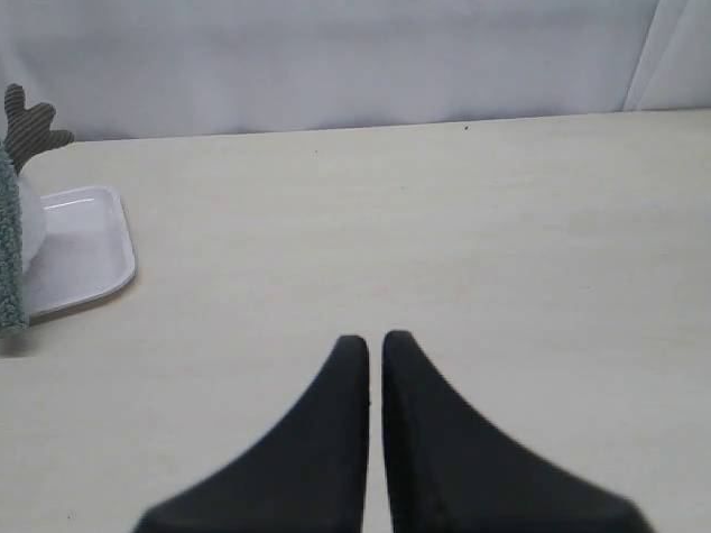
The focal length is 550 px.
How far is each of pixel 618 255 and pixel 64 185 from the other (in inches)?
21.70

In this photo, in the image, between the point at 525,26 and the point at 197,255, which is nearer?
the point at 197,255

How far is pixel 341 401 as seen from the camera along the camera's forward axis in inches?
3.43

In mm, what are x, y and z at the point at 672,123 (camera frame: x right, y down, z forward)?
(390, -176, 682)

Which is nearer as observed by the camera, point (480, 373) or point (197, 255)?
point (480, 373)

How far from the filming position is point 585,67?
2.211 ft

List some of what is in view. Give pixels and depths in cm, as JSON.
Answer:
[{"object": "tray", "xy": [79, 250], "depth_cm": 49.2}]

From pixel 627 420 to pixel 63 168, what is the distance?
0.605 m

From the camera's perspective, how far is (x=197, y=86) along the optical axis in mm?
666

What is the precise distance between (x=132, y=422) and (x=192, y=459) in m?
0.050

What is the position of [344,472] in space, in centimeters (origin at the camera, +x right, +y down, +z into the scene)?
(-0.1, 2.4, 6.6)

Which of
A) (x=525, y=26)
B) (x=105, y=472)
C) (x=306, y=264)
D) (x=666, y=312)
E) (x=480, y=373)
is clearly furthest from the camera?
(x=525, y=26)

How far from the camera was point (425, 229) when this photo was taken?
0.506 meters

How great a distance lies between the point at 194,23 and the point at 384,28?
0.216 meters

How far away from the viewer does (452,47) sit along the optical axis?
25.69 inches

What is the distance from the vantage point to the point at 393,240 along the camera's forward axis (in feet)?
1.614

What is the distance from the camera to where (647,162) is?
59.9 cm

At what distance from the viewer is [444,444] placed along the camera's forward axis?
0.073 m
